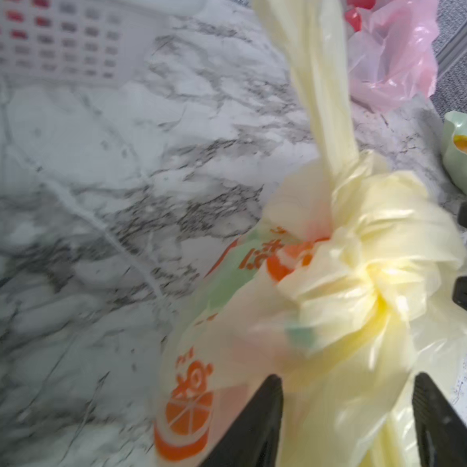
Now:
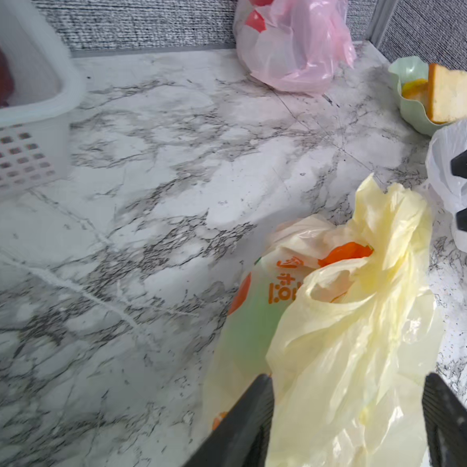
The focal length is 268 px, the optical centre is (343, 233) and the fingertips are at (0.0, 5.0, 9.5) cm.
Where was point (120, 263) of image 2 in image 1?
[157, 212]
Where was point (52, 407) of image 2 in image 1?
[26, 379]
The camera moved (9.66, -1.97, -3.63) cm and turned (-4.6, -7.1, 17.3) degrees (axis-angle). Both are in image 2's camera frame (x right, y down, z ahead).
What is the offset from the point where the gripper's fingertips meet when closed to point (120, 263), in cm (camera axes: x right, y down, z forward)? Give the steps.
Same point in image 1: (157, 212)
Lens distortion: small
With the camera's turn undone = (157, 212) rotated by (4.6, 7.1, -17.3) degrees = (201, 241)
Shift in x = 201 - 120 = 81 px
Pixels from centre = 201 - 343 = -142 px
Depth = (focal length · move right - pixels from centre · move ahead) / shift = (268 · 9.66 - (-142) · (-3.63)) / 81 = (2588.88 - 515.46) / 81 = 2073.42 / 81 = 25.6 cm
Right of the camera ≈ -21.4 cm
Down from the camera ≈ 2.7 cm
Offset = (right, down, depth) - fingertips = (-21.4, 2.7, 25.6) - (0.0, 5.0, 9.5) = (-21.4, -2.3, 16.1) cm
Between the fingers? no
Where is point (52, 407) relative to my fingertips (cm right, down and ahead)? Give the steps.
Same point in image 1: (26, 379)
Lens distortion: small
With the camera's turn undone = (26, 379) rotated by (4.6, 7.1, -17.3) degrees = (151, 407)
Shift in x = 151 - 52 = 99 px
Pixels from centre = 151 - 343 = -192 px
Depth = (focal length · move right - pixels from centre · move ahead) / shift = (268 · 9.66 - (-192) · (-3.63)) / 99 = (2588.88 - 696.96) / 99 = 1891.92 / 99 = 19.1 cm
Right of the camera ≈ -20.9 cm
Down from the camera ≈ 11.6 cm
Offset = (right, down, depth) - fingertips = (-20.9, 11.6, 19.1) - (0.0, 5.0, 9.5) = (-20.9, 6.6, 9.6) cm
Between the fingers? no
